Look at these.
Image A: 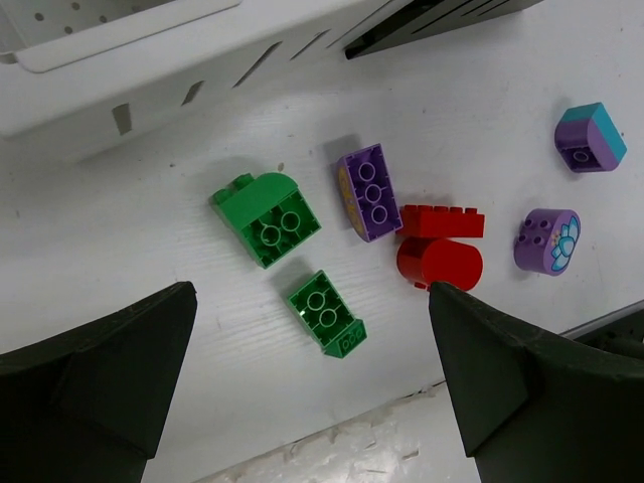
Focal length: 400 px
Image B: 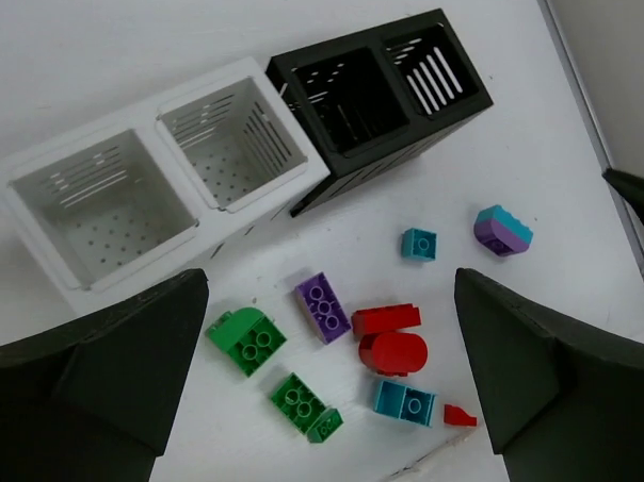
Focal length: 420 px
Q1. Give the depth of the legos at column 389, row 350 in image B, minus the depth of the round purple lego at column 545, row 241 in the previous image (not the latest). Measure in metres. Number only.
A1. 0.06

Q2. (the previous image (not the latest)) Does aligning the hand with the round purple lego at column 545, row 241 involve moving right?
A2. Yep

